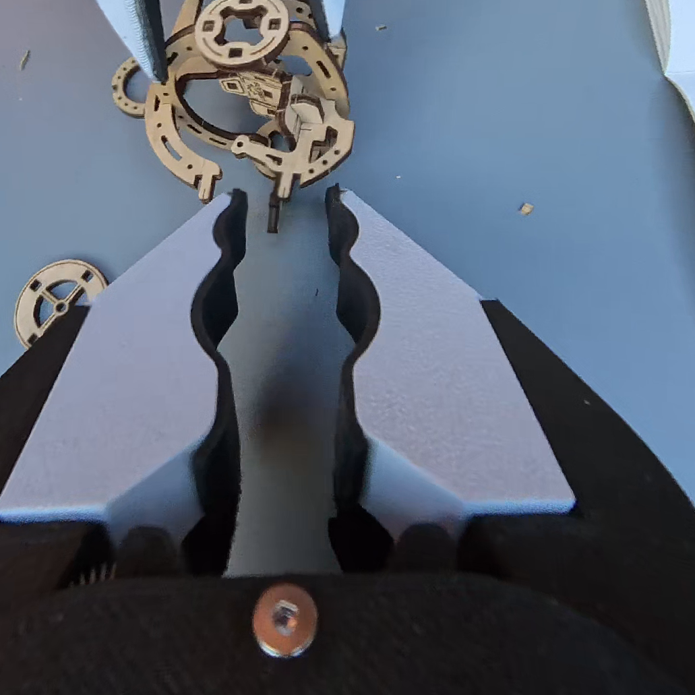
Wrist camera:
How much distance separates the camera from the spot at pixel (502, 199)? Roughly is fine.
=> Roughly 16 cm.
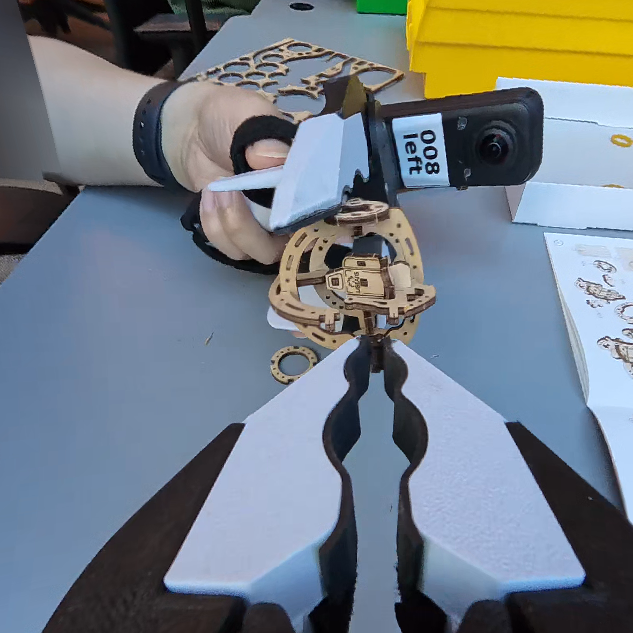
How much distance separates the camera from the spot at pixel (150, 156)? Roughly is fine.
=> Roughly 32 cm.
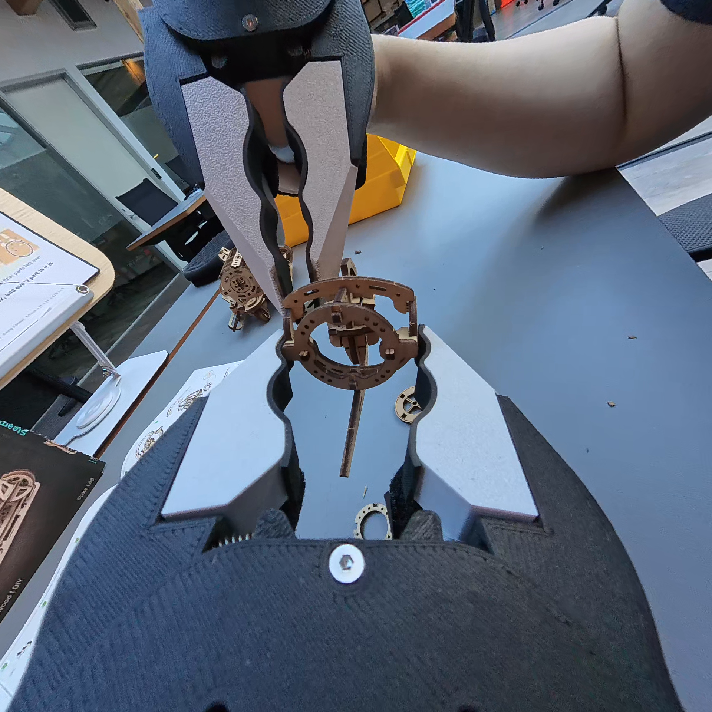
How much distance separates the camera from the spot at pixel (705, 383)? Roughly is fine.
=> Roughly 14 cm.
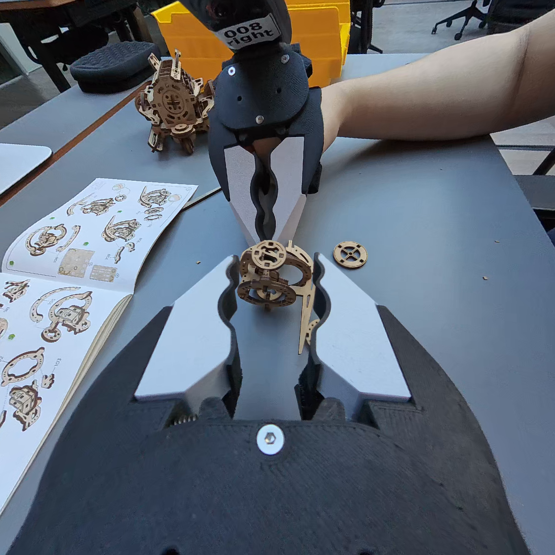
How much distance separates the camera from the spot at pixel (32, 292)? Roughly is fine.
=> Roughly 19 cm.
